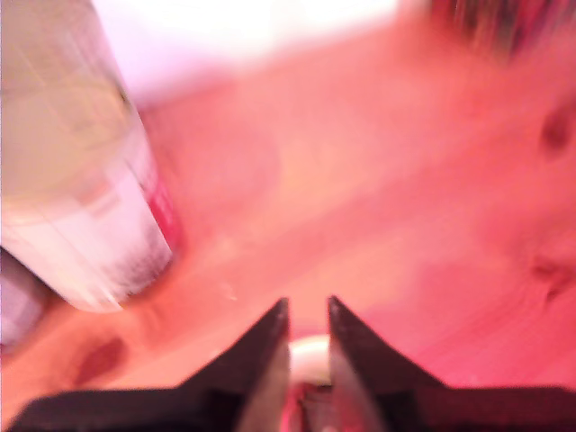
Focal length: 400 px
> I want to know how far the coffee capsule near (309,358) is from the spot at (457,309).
About 5.5 inches apart.
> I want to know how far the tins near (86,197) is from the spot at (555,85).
About 16.7 inches apart.
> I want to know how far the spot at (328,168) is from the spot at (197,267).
About 5.3 inches apart.
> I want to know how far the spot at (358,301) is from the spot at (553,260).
About 5.8 inches apart.
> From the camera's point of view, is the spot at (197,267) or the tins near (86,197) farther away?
The spot at (197,267) lies farther out.
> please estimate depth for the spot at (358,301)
10.9 inches from the camera.
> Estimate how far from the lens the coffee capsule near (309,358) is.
That's 7.2 inches.
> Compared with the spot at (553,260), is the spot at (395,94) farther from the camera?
yes
